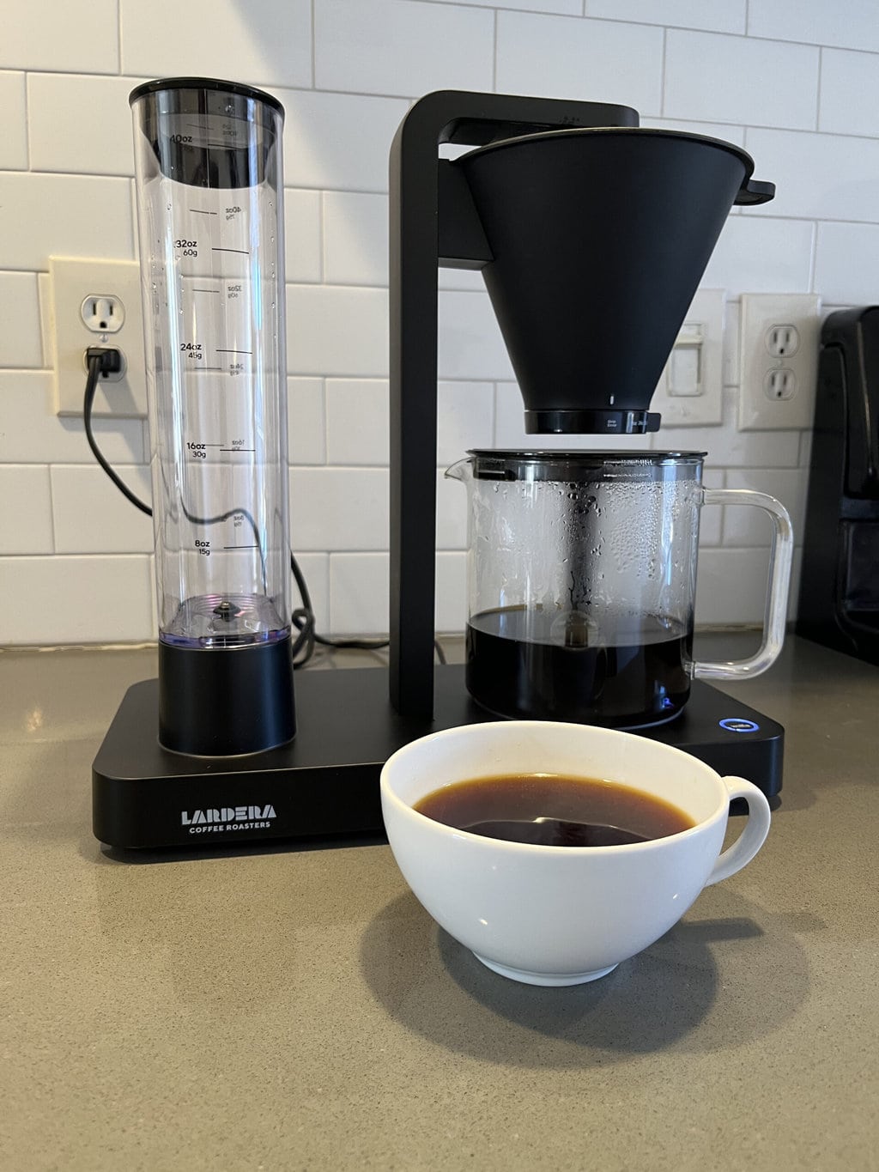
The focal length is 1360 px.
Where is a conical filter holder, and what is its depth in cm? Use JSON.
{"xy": [599, 259], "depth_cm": 67.0}
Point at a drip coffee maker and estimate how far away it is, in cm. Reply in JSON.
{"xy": [579, 378], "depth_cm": 69.5}
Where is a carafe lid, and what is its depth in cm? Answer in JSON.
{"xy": [584, 464], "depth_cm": 70.8}
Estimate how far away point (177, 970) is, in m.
0.551
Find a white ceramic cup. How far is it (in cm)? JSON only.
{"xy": [560, 883], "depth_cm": 49.5}
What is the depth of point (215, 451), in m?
0.665
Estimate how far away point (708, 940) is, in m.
0.575
